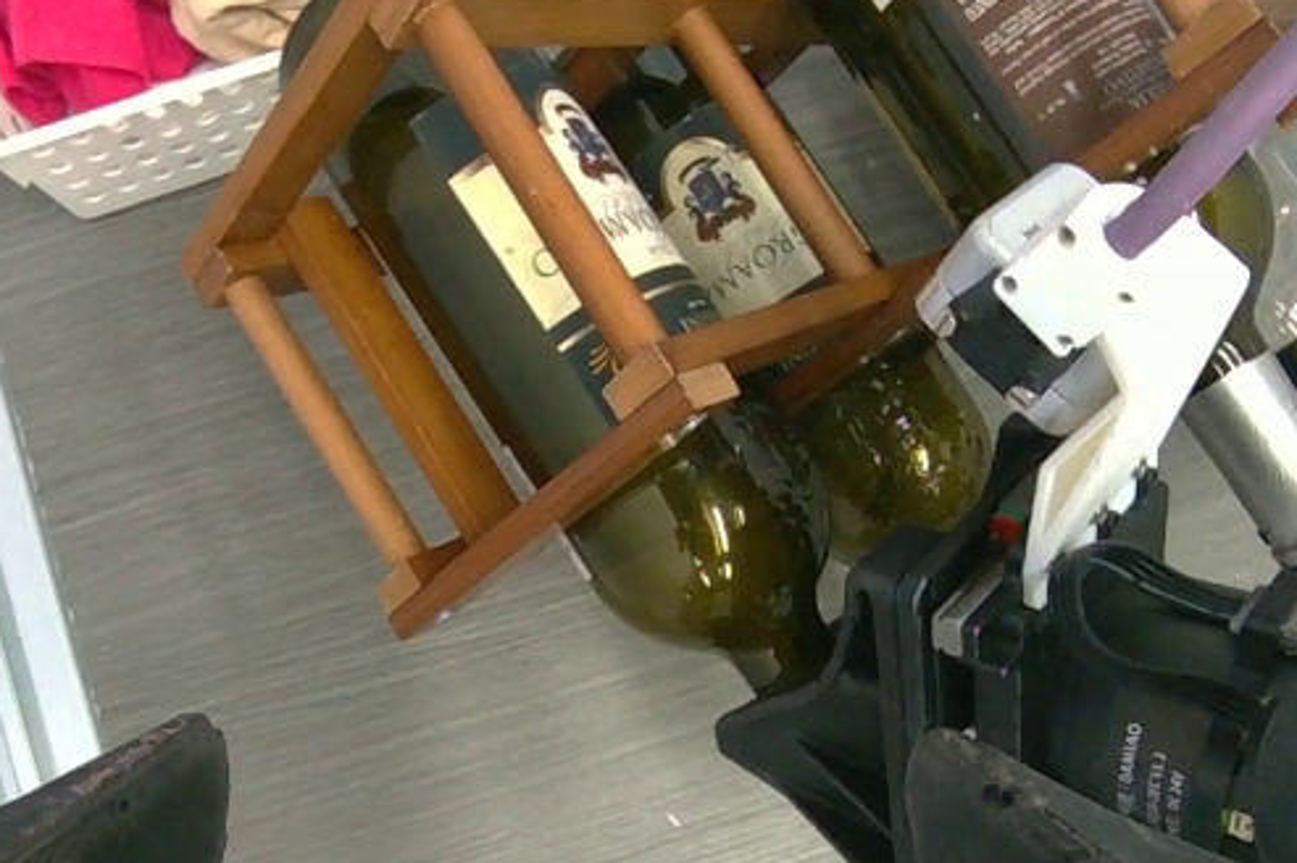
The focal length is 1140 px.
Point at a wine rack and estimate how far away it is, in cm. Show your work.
Location: (274, 246)
Endpoints: (269, 368), (758, 83)
Apparent size = √((758 − 269)² + (368 − 83)²) = 566 px
True size ≈ 16.4 cm
Depth = focal length × true size ÷ apparent size = 1140 × 16.4 ÷ 566 = 33.0 cm
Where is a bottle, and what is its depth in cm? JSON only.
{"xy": [895, 438], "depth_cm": 37.7}
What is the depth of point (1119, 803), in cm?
23.2
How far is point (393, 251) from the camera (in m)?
0.32
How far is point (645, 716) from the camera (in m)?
0.48
